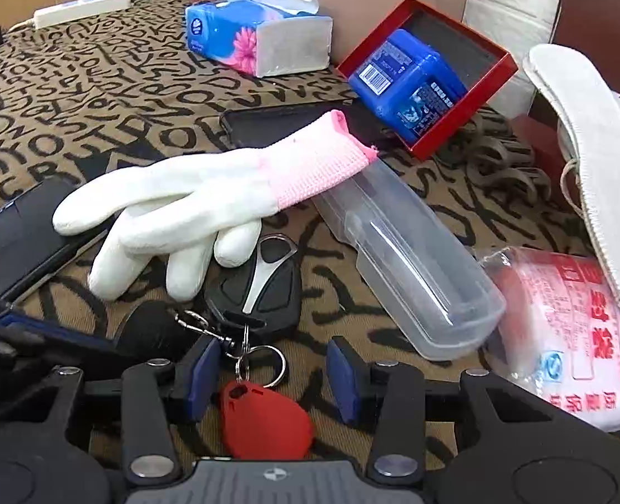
Q: Estimate how far from the lens the surface at (360, 234) is.
A: 10.9 inches B: 7.7 inches
A: B
Q: Between the surface at (116, 202) and the surface at (333, 53), how far is it?
A: 19.8 inches B: 47.3 inches C: 12.8 inches D: 30.6 inches
A: C
Q: How far does the camera sit from the surface at (42, 266)?
A: 11.9 inches B: 21.1 inches C: 6.8 inches
A: C
Q: Is the surface at (600, 414) nearer than 10 inches to the camera or not?
A: Yes B: No
A: A
Q: Can you tell how far the surface at (333, 53) is from the camera?
A: 16.3 inches B: 33.6 inches
A: A
